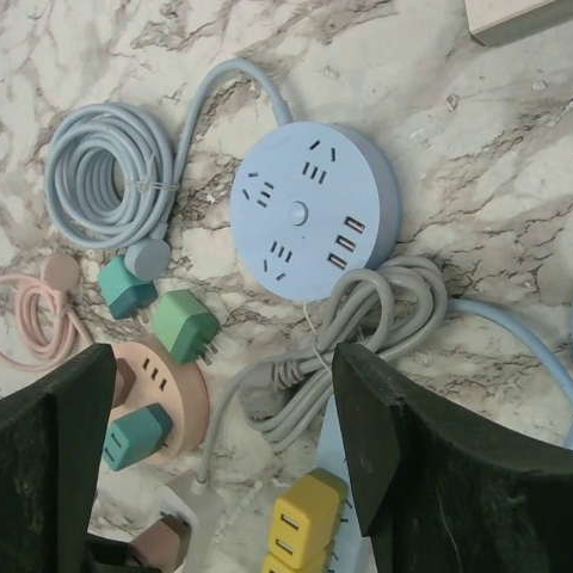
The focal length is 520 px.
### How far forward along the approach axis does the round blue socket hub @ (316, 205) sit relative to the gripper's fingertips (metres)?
0.151

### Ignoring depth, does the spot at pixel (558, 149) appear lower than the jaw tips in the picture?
no

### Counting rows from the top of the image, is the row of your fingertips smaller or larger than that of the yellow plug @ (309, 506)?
smaller

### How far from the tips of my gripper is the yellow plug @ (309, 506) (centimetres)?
18.5

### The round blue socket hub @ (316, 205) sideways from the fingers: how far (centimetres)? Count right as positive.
4.9

